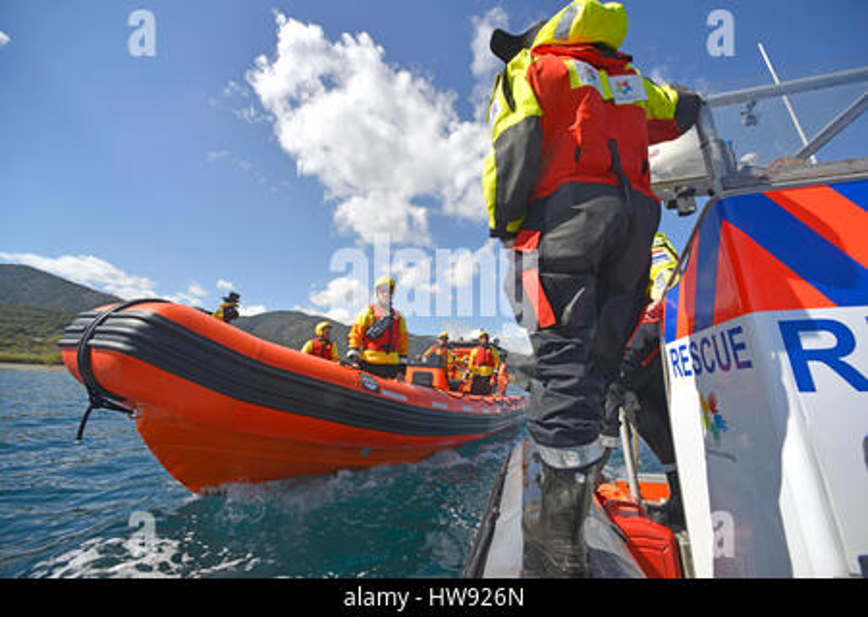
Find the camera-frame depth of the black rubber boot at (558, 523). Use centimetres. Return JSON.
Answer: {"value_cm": 114.7}
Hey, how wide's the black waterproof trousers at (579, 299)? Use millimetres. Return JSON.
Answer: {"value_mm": 413}
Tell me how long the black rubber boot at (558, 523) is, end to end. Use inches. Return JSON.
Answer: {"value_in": 12.7}
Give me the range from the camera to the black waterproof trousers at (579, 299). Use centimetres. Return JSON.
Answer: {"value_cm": 115.0}
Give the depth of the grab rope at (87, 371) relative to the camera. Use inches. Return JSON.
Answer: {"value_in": 72.9}
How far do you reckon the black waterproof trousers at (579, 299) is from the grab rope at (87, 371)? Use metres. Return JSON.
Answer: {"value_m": 2.234}
